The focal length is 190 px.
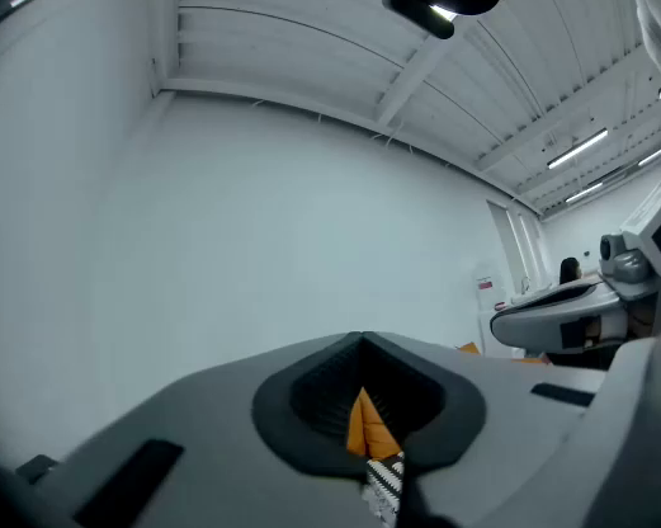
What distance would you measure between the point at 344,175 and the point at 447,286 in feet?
3.927

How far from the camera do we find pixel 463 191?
72.85 inches

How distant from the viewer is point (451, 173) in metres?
1.841

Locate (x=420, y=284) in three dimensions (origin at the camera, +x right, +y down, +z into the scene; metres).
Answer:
(0.647, 0.164, 1.303)

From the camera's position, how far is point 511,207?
2.413 m

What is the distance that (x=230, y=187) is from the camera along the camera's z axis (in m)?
0.984

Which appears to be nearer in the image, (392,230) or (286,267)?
(286,267)

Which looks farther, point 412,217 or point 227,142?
point 412,217

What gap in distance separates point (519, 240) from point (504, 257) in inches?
35.88

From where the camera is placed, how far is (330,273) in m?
1.091

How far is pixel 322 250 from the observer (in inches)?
43.50

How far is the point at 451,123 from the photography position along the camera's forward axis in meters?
1.419

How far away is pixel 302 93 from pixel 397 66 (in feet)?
2.510

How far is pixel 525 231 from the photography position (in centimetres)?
240.0

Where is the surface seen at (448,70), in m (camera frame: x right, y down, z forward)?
(0.899, -1.536, 0.898)

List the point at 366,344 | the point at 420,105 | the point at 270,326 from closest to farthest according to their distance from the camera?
the point at 366,344 → the point at 270,326 → the point at 420,105

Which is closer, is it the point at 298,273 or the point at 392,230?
the point at 298,273

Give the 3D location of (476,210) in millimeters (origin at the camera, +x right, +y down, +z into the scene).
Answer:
(1748, -622, 1858)

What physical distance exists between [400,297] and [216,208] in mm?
1217

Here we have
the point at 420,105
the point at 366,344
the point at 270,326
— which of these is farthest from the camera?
the point at 420,105

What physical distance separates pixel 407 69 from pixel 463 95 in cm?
67.3

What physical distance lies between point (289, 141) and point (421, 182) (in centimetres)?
123.7

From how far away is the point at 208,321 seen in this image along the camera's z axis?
82.5cm
